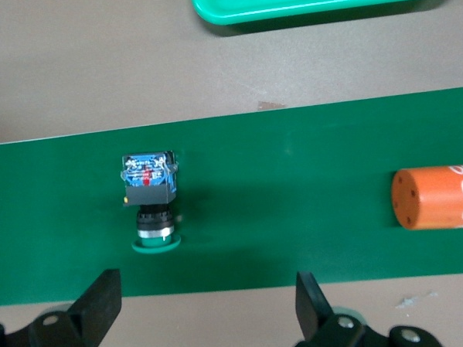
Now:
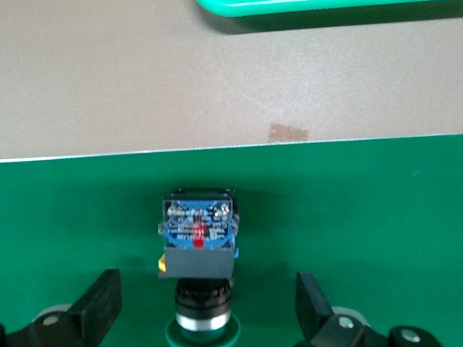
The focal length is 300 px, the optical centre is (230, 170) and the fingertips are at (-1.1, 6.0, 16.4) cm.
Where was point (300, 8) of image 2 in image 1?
[274, 16]
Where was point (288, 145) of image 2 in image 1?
[263, 112]
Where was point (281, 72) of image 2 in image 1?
[264, 62]
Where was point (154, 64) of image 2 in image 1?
[169, 62]
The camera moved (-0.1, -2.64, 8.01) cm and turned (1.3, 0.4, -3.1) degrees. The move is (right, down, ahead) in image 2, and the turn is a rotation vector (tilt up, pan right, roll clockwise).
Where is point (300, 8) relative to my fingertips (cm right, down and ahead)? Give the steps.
Match in image 1: (274, 16)
Lens distortion: small
With the camera's turn undone = (274, 16) rotated by (-1.3, -0.4, 3.1) degrees = (279, 27)
Shift in x = 279 - 300 = -21 px
Pixels from centre = 279 - 230 = 49 px
Depth = (focal length * move right - pixels from centre * move ahead) / shift = (300 * (-0.1) - 49 * 8.01) / (-21) = (-30 - 392.49) / (-21) = -422.49 / (-21) = 20.1 cm
Right of the camera = (x - centre x) * depth / focal length = (300 - 230) * 20.1 / 300 = 4.7 cm
Down from the camera = (y - centre y) * depth / focal length = (8 - 170) * 20.1 / 300 = -10.9 cm
Offset = (right, down, depth) - fingertips = (4.7, -10.9, 20.1) - (-1.1, 6.0, 16.4) = (5.8, -16.9, 3.7) cm
Would closing now pinch that exact spot? no
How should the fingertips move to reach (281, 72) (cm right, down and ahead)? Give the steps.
Match in image 1: (264, 62)
Lens distortion: small
With the camera's turn undone = (264, 62) rotated by (-1.3, -0.4, 3.1) degrees = (267, 72)
Shift in x = 267 - 281 = -14 px
Pixels from centre = 267 - 230 = 37 px
Depth = (focal length * move right - pixels from centre * move ahead) / shift = (300 * (-0.1) - 37 * 8.01) / (-14) = (-30 - 296.37) / (-14) = -326.37 / (-14) = 23.3 cm
Right of the camera = (x - centre x) * depth / focal length = (281 - 230) * 23.3 / 300 = 4.0 cm
Down from the camera = (y - centre y) * depth / focal length = (72 - 170) * 23.3 / 300 = -7.6 cm
Offset = (right, down, depth) - fingertips = (4.0, -7.6, 23.3) - (-1.1, 6.0, 16.4) = (5.1, -13.6, 6.9) cm
Would closing now pinch that exact spot? no
